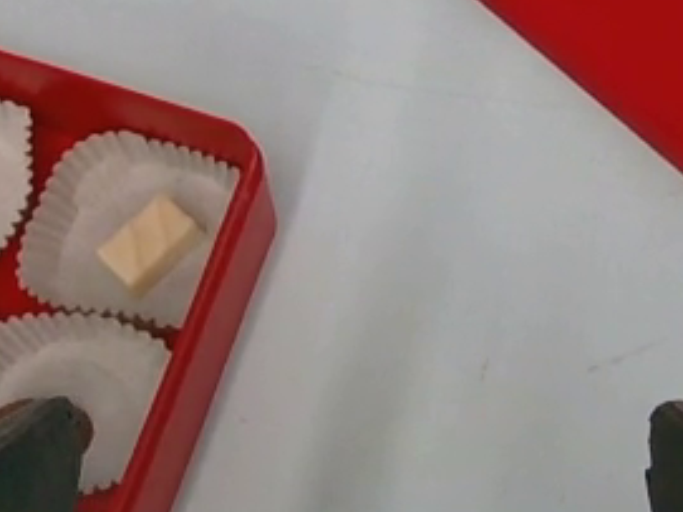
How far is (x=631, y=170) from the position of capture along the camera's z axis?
0.377m

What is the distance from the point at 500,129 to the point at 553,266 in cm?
5.8

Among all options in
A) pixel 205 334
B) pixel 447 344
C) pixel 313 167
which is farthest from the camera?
pixel 313 167

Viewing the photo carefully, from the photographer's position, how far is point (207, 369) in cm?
33.4

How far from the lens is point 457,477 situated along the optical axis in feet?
1.118

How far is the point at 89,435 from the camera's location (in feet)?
1.113

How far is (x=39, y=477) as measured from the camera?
13.2 centimetres

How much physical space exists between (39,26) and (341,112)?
0.422 ft

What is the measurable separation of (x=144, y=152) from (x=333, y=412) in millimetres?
117

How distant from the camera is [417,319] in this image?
0.360m

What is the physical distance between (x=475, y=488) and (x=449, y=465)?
0.012 metres

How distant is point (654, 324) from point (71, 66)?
0.246 meters

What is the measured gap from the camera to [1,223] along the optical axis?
355 millimetres

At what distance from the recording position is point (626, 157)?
37.9 centimetres

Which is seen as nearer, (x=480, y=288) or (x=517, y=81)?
(x=480, y=288)

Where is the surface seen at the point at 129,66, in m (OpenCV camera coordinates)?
(-0.084, -0.075, 0.398)

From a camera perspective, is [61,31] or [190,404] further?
[61,31]

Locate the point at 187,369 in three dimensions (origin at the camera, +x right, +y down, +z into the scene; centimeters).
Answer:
(-4.8, 3.6, 30.9)

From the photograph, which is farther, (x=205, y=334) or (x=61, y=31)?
(x=61, y=31)

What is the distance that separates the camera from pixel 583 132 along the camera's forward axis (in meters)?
0.383

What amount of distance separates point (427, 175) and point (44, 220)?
0.142 m

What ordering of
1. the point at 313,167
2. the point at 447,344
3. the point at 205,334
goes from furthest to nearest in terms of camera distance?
the point at 313,167
the point at 447,344
the point at 205,334

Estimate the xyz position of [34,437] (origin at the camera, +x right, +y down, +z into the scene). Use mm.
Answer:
(-41, 24, 131)
